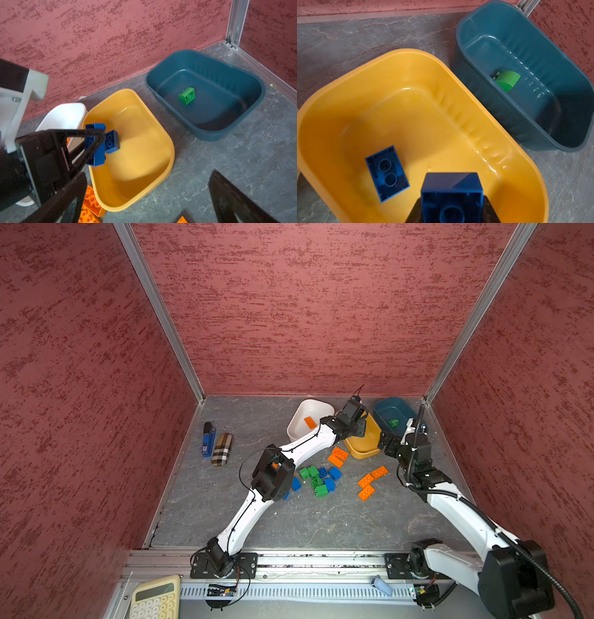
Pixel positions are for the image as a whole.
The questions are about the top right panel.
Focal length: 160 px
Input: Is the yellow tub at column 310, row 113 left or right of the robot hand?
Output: left
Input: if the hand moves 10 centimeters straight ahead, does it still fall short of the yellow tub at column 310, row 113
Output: no
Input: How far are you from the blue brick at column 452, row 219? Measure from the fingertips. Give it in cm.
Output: 1.4 centimeters
